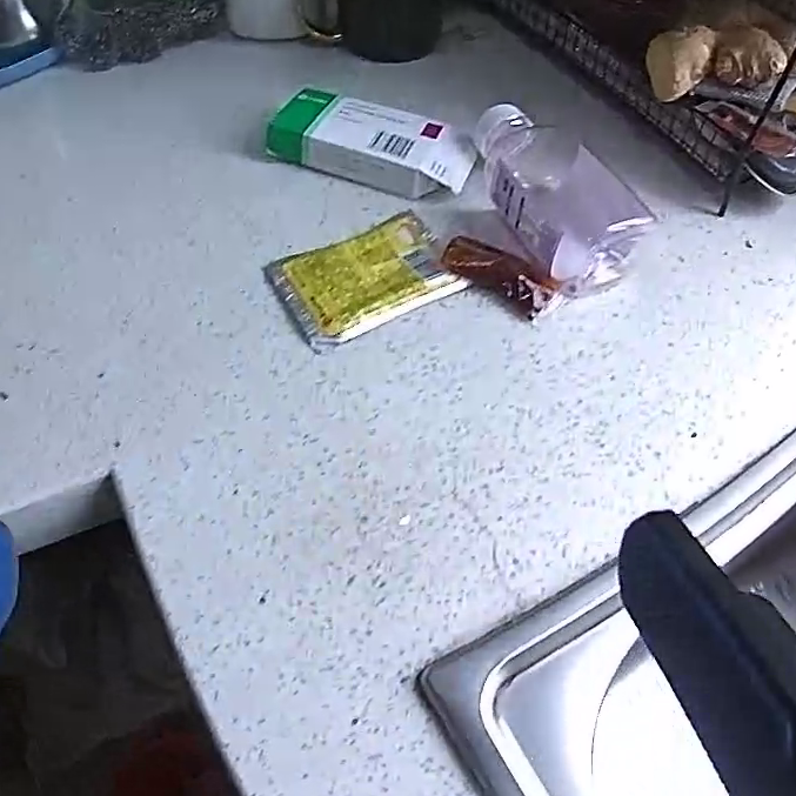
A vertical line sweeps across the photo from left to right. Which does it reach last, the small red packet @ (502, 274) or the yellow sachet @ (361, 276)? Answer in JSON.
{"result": "the small red packet"}
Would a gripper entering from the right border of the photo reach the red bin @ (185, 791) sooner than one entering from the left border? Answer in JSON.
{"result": "no"}
